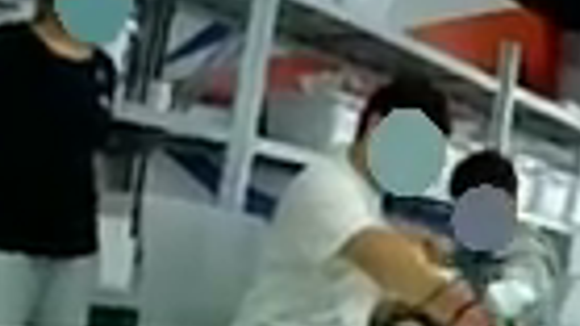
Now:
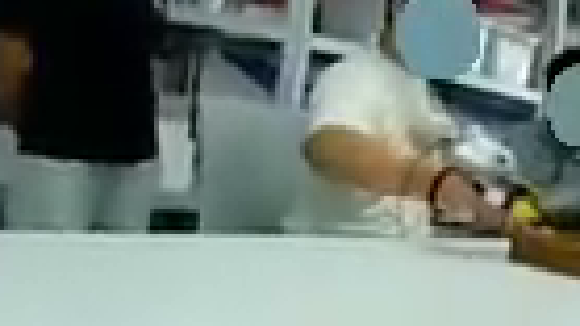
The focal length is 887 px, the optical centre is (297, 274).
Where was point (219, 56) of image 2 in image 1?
[164, 155]
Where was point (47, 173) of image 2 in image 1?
out of view
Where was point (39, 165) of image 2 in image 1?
out of view
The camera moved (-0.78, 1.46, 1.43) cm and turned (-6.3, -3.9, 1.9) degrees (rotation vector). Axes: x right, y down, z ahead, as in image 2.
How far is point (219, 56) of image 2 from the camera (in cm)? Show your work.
Same point in image 1: (164, 155)
Lens distortion: small
With the camera's turn undone = (164, 155) rotated by (6.3, 3.9, -1.9) degrees = (218, 59)
Disparity in y = 59 - 56 = 3 px, too small to triangulate
Depth: about 335.6 cm
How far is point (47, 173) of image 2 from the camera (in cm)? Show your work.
Same point in image 1: out of view, so can't triangulate
Depth: about 198.3 cm
